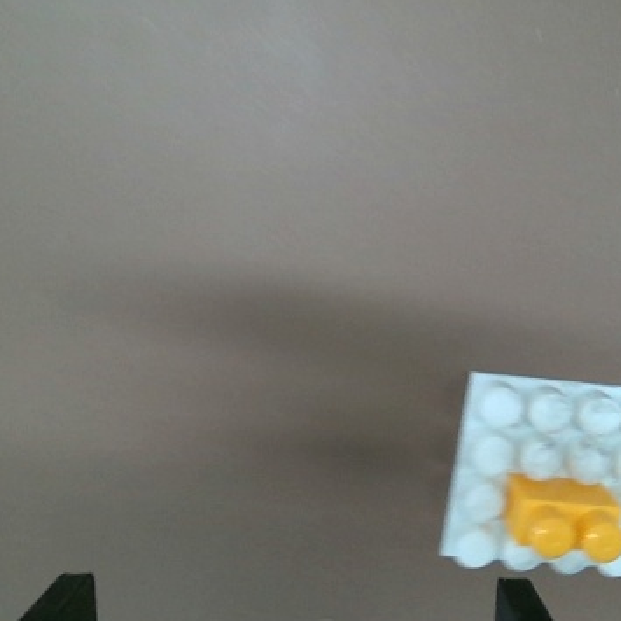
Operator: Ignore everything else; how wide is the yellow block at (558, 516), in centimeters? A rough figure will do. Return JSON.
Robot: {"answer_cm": 7}
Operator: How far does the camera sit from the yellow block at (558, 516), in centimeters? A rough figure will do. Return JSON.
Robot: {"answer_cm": 40}
